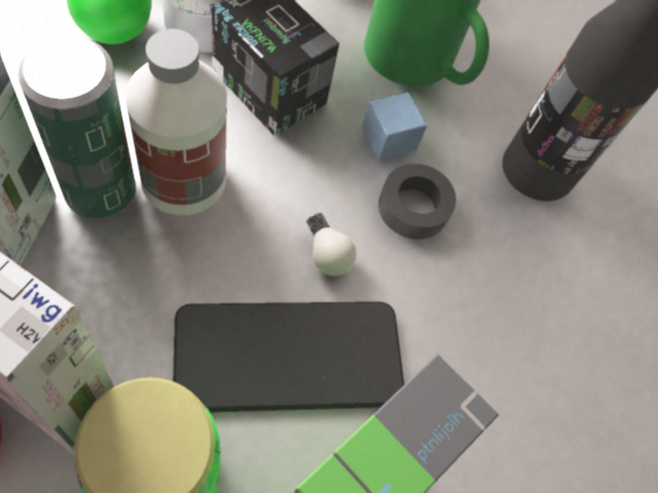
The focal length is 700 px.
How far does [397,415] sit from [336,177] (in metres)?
0.265

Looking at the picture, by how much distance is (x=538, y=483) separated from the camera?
1.496 feet

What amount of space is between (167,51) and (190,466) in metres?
0.228

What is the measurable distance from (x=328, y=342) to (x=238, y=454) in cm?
9.3

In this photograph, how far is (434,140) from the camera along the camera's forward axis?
570mm

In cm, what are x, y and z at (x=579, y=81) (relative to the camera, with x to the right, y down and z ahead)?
(15.8, -10.4, 45.5)

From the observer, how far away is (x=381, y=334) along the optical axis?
0.479 m

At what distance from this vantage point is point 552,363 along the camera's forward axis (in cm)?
49.6

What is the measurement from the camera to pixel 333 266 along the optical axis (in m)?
0.481

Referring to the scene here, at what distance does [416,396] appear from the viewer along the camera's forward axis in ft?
1.032

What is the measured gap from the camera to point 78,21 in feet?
1.743

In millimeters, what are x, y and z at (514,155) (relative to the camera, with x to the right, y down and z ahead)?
(141, -69, 544)

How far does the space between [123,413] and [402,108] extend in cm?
31.1

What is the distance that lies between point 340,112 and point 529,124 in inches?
5.79

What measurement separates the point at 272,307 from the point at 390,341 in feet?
0.270

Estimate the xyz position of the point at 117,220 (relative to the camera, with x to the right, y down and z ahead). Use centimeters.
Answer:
(-15.2, -1.9, 49.9)

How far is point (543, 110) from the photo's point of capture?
1.630ft

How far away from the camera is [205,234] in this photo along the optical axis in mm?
503
